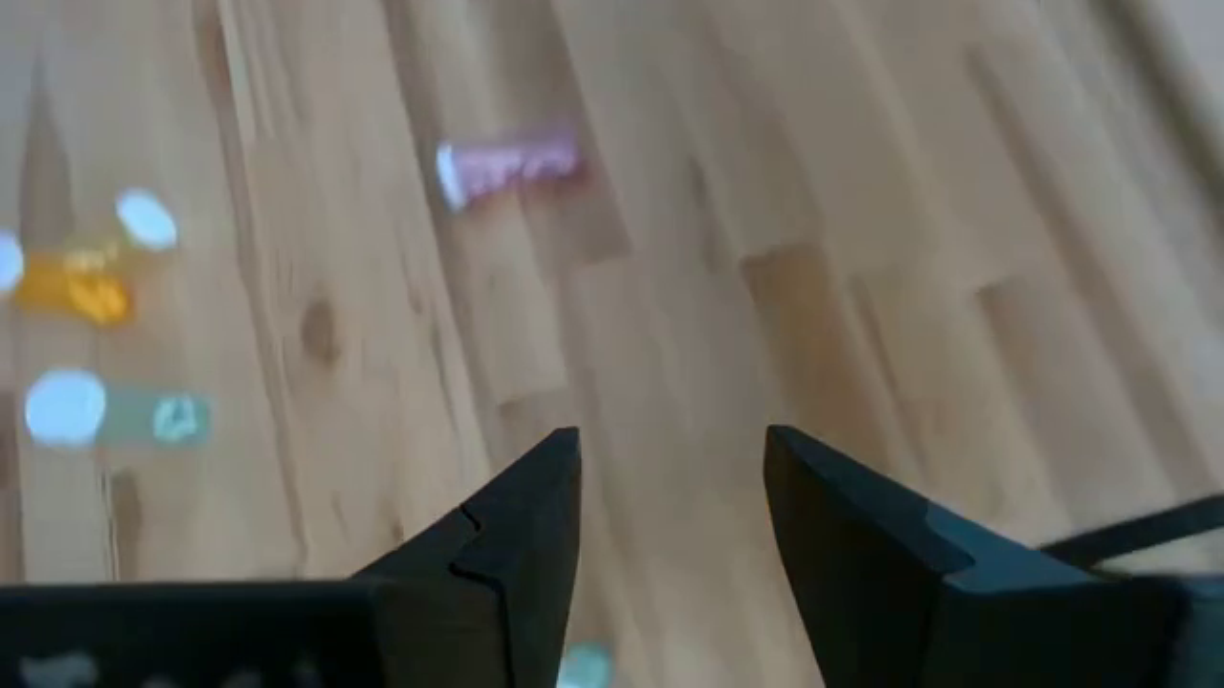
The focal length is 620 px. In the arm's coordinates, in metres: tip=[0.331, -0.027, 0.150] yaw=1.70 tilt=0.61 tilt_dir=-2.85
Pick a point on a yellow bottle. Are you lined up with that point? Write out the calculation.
Yellow bottle: pixel (41, 285)
Going straight down, the gripper lands at: (691, 478)
Gap right in the image ≈ -0.275 m
Gap up in the image ≈ 0.078 m
Image right, in the arm's axes = (cos(yaw), sin(yaw)) = (cos(1.70), sin(1.70)) = (-0.129, 0.992)
Image up, in the arm's axes = (-sin(yaw), cos(yaw)) = (-0.992, -0.129)
Move = gap right × image right + gap up × image up = -0.275 × (-0.129, 0.992) + 0.078 × (-0.992, -0.129) = (-0.042, -0.283) m
Target = tip + move = (0.331, -0.027) + (-0.042, -0.283) = (0.289, -0.310) m
Distance to move = √((-0.042)² + (-0.283)²) = 0.286 m
Lined up (within 0.02 m)? 0.286 ≥ 0.02, so no
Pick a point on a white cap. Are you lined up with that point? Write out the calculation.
White cap: pixel (65, 398)
Going straight down, the gripper lands at: (691, 478)
Gap right in the image ≈ -0.298 m
Gap up in the image ≈ 0.037 m
Image right, in the arm's axes = (cos(yaw), sin(yaw)) = (cos(1.70), sin(1.70)) = (-0.129, 0.992)
Image up, in the arm's axes = (-sin(yaw), cos(yaw)) = (-0.992, -0.129)
Move = gap right × image right + gap up × image up = -0.298 × (-0.129, 0.992) + 0.037 × (-0.992, -0.129) = (0.002, -0.300) m
Target = tip + move = (0.331, -0.027) + (0.002, -0.300) = (0.333, -0.327) m
Distance to move = √(0.002² + (-0.300)²) = 0.300 m
Lined up (within 0.02 m)? 0.300 ≥ 0.02, so no
